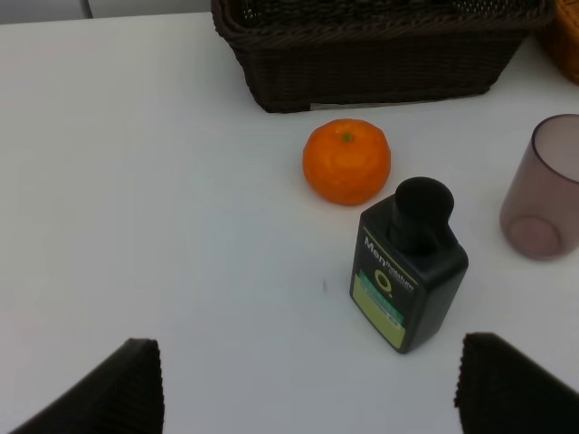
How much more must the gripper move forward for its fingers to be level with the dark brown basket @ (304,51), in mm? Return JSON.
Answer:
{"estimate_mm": 386}
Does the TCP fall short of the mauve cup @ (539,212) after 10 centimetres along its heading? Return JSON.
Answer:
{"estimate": true}
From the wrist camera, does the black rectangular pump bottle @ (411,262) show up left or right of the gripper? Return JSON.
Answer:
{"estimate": "right"}
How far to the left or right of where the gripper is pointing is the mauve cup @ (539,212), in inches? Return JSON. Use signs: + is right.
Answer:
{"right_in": 6.7}
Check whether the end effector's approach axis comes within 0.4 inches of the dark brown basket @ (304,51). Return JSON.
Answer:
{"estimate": false}
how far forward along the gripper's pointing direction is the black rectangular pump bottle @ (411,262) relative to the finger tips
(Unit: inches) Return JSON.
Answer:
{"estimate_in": 7.0}
